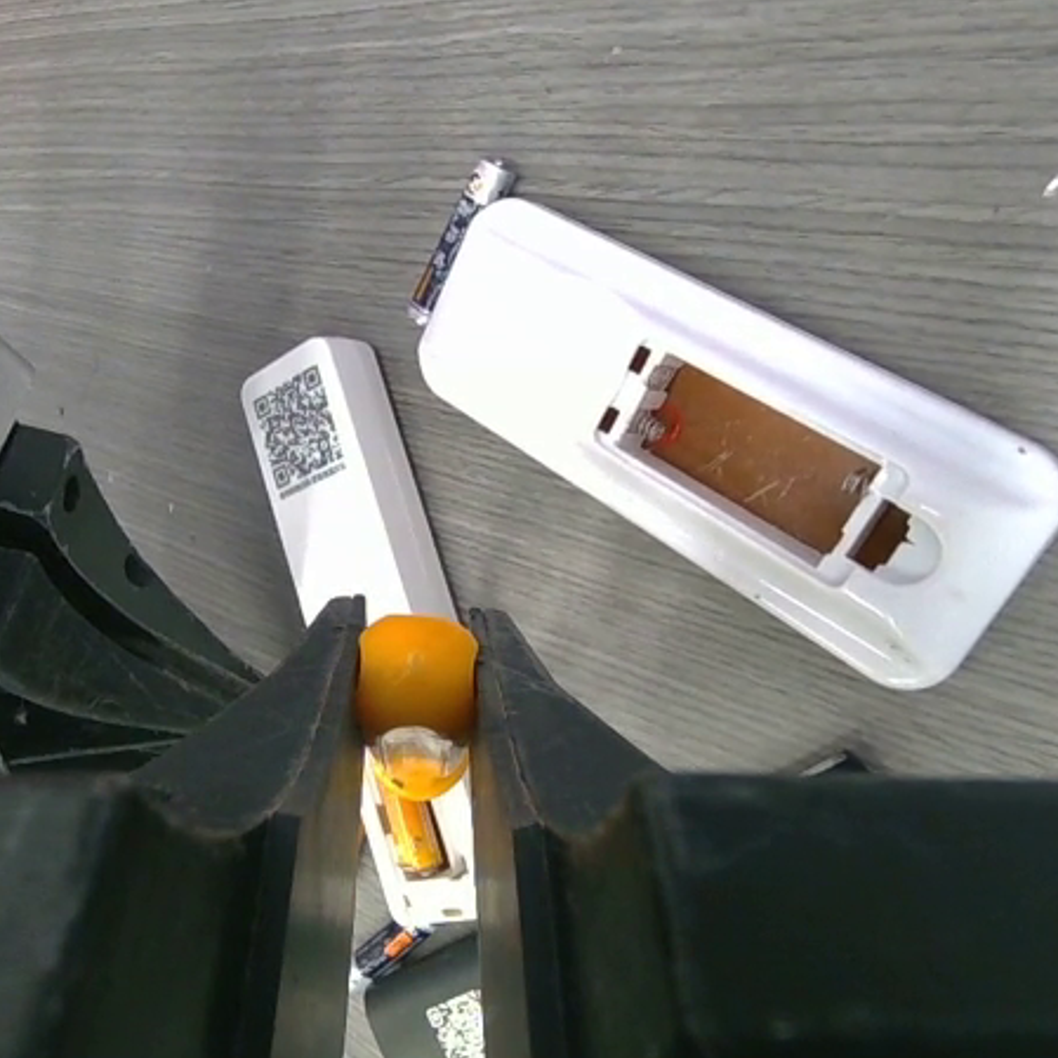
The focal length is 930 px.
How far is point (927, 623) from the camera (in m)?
0.157
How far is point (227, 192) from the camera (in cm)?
27.8
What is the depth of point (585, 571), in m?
0.216
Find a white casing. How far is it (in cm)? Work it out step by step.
Position in the image: (550, 307)
Endpoints: (438, 303), (1011, 590)
Span in pixels = sqrt((1011 - 438)**2 + (590 - 303)**2) = 641 px
Actual span ~ 12.8 cm
Distance = focal length * actual span / span in pixels = 930 * 12.8 / 641 = 18.6 cm
